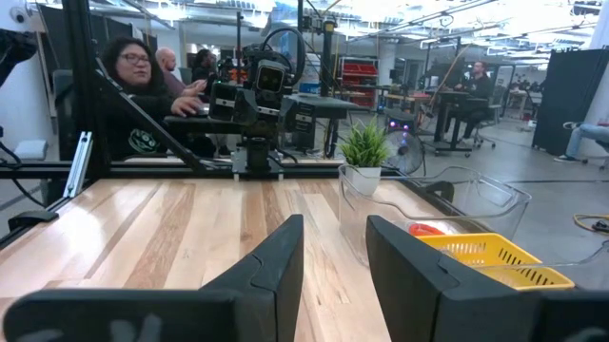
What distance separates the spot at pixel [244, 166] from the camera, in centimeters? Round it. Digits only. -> 75
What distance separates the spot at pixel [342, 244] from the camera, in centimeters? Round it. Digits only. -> 48
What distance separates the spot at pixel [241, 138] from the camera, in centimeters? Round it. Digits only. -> 76
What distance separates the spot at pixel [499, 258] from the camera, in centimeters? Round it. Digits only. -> 41
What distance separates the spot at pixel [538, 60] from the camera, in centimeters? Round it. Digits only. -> 436
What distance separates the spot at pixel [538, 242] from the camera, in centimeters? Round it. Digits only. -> 238
